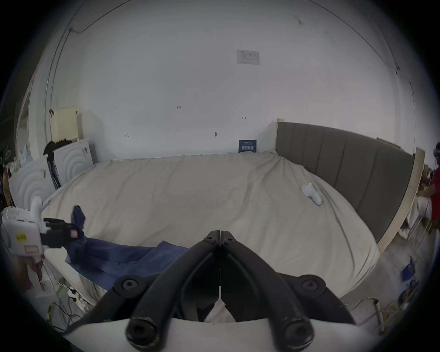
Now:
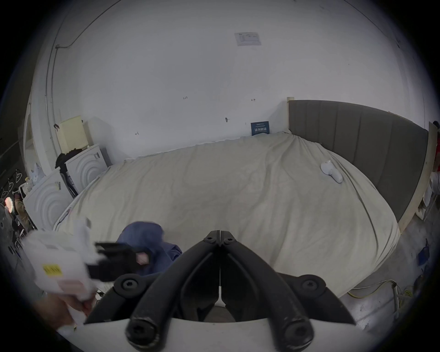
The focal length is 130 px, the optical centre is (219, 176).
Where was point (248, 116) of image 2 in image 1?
[237, 133]
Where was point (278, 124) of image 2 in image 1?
[265, 144]
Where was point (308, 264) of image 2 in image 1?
hidden
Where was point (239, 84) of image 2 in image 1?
[233, 101]
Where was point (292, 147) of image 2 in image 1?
[276, 167]
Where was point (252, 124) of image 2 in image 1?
[240, 141]
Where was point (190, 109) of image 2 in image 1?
[182, 119]
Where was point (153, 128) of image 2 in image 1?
[143, 133]
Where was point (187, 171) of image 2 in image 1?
[170, 180]
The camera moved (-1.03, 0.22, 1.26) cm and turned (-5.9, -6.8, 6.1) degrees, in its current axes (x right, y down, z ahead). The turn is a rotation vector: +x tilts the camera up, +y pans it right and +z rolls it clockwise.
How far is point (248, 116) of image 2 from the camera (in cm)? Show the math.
Match in image 1: (237, 133)
Lens distortion: too large to triangulate
Depth by eye ≈ 111.3 cm
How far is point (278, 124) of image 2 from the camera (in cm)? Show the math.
Match in image 1: (265, 144)
Lens distortion: too large to triangulate
Depth by eye ≈ 113.2 cm
